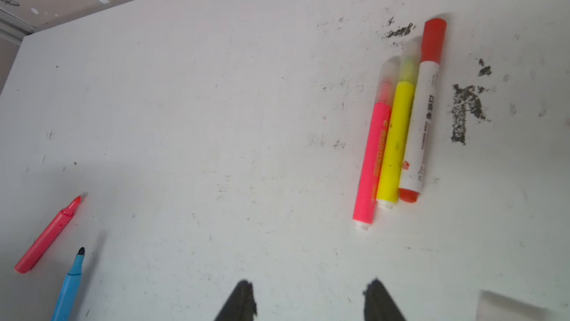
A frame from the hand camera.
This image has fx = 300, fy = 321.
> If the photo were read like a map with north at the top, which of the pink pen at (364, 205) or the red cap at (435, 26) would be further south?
the pink pen
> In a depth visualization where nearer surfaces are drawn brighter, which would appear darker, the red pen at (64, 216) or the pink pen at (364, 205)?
the red pen
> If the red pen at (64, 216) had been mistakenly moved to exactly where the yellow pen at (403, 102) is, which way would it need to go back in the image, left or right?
left
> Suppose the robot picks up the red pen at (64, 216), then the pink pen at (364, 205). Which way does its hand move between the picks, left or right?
right
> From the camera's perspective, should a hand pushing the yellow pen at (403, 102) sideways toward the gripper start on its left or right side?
right
